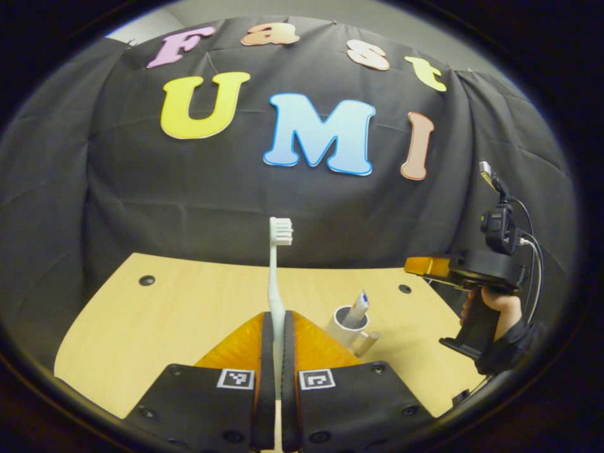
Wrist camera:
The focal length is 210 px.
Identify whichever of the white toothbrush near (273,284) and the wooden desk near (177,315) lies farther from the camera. the wooden desk
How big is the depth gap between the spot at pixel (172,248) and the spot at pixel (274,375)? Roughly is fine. 64 cm
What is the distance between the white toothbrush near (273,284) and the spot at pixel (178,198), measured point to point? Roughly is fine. 70 cm
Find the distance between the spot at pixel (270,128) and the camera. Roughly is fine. 65 cm
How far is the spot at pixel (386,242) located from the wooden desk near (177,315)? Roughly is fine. 86 cm
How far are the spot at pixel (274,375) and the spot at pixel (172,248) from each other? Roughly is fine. 84 cm
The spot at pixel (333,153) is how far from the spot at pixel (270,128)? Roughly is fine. 26 cm
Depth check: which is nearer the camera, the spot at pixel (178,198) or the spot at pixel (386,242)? the spot at pixel (178,198)
